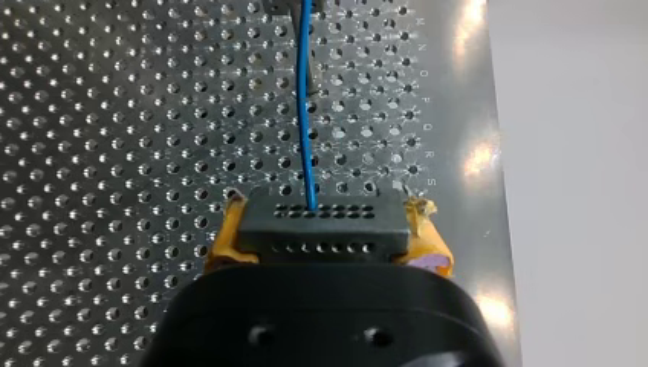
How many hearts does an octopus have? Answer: Three hearts
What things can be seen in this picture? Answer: A metal plate full of holes, a blue cable, a grey block with small holes, yellow-orange pieces on either side of it, and a black part at the bottom edge.
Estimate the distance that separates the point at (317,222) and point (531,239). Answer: 9.8 inches
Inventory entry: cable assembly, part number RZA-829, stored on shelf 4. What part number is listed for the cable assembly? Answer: RZA-829
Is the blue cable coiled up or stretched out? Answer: It is stretched out, with only a slight bend.
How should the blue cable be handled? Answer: Hold it gently and avoid kinking it or pulling hard on its end.
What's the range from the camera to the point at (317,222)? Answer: 4.5 inches
